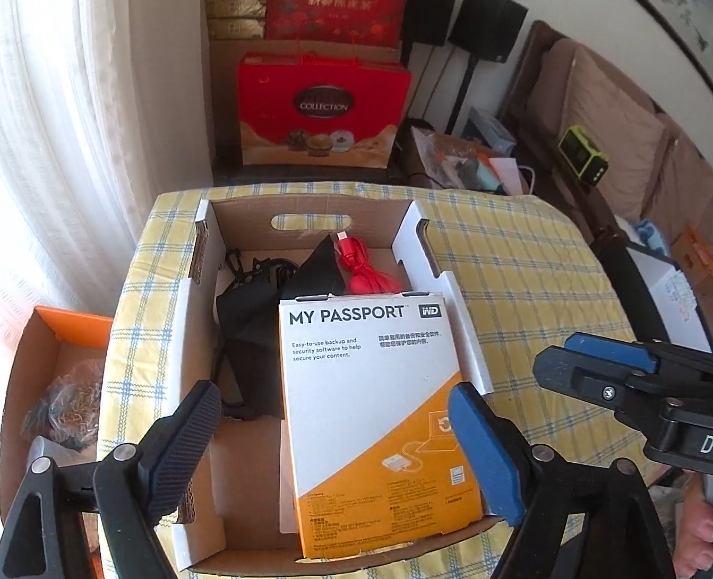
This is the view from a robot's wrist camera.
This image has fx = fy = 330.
lens-to-pixel (73,450) distance: 23.7 centimetres
closer one (pixel (442,179), pixel (470,219)): pixel (470,219)
pixel (352,557) distance from lens: 12.5 centimetres
sensor-to-pixel (432,351) distance: 18.6 centimetres
